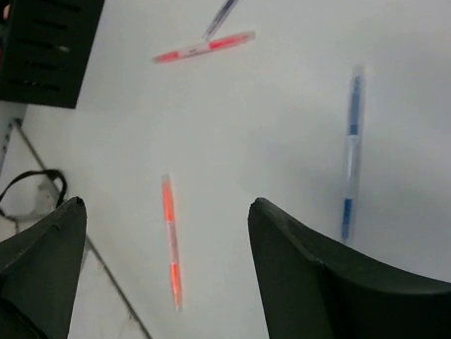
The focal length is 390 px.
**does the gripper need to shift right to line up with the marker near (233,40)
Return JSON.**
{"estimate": true}

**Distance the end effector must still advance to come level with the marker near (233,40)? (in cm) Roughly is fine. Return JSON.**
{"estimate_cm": 25}

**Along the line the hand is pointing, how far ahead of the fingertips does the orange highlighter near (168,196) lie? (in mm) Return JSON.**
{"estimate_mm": 174}

